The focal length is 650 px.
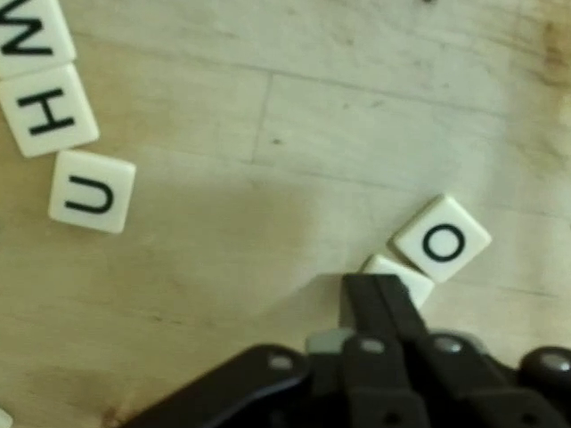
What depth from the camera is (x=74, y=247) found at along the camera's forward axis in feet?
0.553

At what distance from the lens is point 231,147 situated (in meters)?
0.162

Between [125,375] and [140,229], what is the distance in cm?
4.7

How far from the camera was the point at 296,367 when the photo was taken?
0.117 meters

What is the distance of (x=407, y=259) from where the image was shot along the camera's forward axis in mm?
180

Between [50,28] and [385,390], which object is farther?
[50,28]

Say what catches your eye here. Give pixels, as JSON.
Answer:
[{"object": "cream tile", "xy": [411, 279]}]

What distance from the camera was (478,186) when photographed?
173 millimetres

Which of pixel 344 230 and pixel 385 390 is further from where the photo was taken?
pixel 344 230

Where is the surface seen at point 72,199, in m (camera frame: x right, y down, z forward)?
(-0.053, -0.003, 0.159)

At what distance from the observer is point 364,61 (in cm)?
15.8

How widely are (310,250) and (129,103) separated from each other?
0.197ft

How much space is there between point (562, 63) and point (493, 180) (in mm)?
32

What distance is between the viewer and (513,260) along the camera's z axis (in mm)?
182

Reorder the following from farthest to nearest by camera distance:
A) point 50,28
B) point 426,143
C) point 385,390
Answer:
point 426,143 > point 50,28 > point 385,390

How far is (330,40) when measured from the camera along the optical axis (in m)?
0.155

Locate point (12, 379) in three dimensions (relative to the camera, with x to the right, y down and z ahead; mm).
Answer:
(-79, 48, 182)

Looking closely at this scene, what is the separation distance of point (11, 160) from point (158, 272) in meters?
0.047
